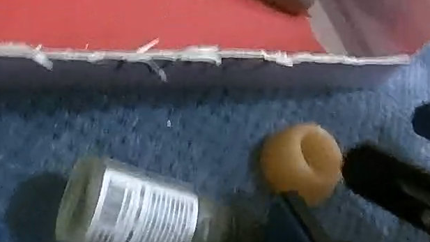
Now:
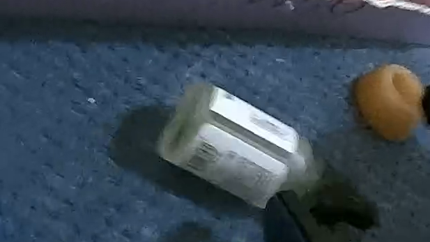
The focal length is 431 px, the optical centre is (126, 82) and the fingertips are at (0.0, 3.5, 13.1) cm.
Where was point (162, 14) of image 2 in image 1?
[24, 82]
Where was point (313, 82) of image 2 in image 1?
[205, 147]
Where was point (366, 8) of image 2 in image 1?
[270, 65]
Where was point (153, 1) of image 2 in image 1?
[4, 74]
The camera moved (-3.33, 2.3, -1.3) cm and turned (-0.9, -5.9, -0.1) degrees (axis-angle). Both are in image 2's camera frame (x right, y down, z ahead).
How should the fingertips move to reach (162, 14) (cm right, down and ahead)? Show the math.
In image 1: (24, 82)
Lens distortion: small
Without the rotation = (24, 82) rotated by (0.9, 5.9, 0.1) degrees = (70, 75)
Parallax in x = 70 - 162 = -92 px
Pixels from centre = 70 - 126 = -56 px
Depth = (focal length * move right - pixels from centre * move ahead) / parallax = (431 * (-3.33) - (-56) * (-1.3)) / (-92) = (-1435.23 - 72.8) / (-92) = -1508.03 / (-92) = 16.4 cm
Right of the camera = (x - centre x) * depth / focal length = (162 - 126) * 16.4 / 431 = 1.4 cm
Down from the camera = (y - centre y) * depth / focal length = (14 - 82) * 16.4 / 431 = -2.6 cm
Offset = (right, down, depth) - fingertips = (1.4, -2.6, 16.4) - (0.0, 3.5, 13.1) = (1.4, -6.1, 3.3) cm
Would the fingertips close on that exact spot? no
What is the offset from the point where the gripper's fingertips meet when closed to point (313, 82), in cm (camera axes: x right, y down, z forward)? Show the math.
In image 1: (205, 147)
Lens distortion: too large to triangulate
Depth: about 17.6 cm
Right of the camera: about 8.2 cm
Down from the camera: about 0.0 cm
Offset = (right, down, depth) - fingertips = (8.2, 0.0, 17.6) - (0.0, 3.5, 13.1) = (8.2, -3.5, 4.5) cm
Would the fingertips close on that exact spot? no
